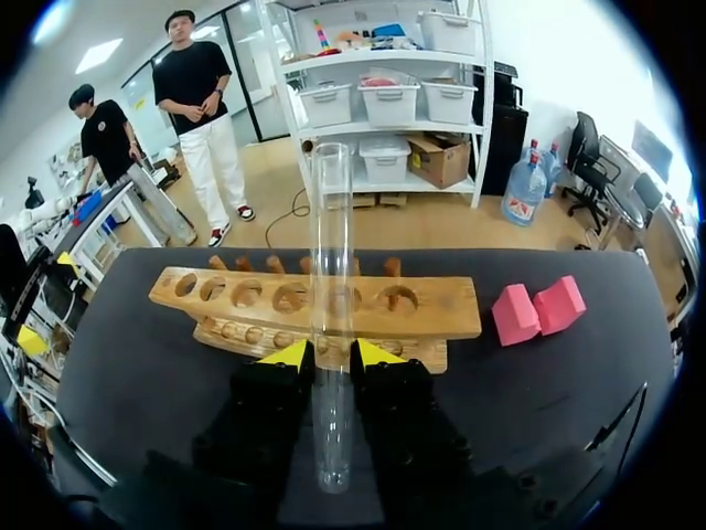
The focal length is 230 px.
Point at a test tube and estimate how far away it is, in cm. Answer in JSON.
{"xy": [332, 293], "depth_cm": 10.1}
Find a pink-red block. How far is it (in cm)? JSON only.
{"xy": [515, 317], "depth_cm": 14.1}
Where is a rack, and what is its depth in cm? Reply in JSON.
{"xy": [344, 66], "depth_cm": 121.5}
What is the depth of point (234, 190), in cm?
162.3
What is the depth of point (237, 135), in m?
3.129
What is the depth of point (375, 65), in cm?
117.4
